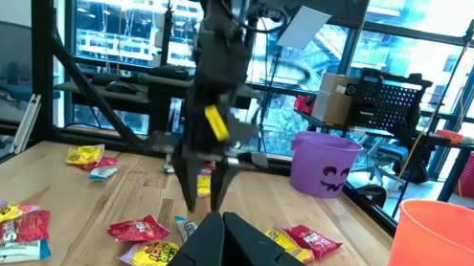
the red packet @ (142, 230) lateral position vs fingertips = left by 8.0 cm
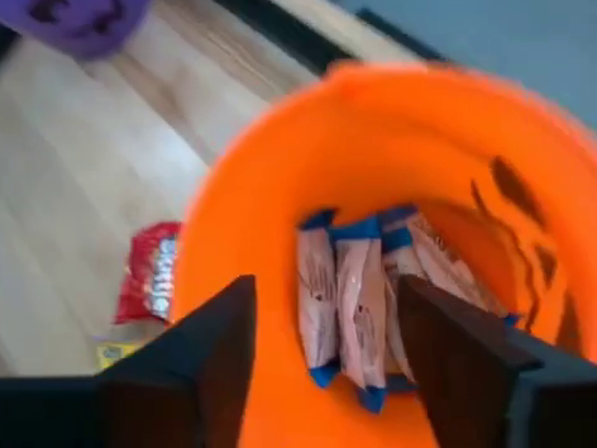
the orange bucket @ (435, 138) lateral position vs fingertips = right by 4.5 cm
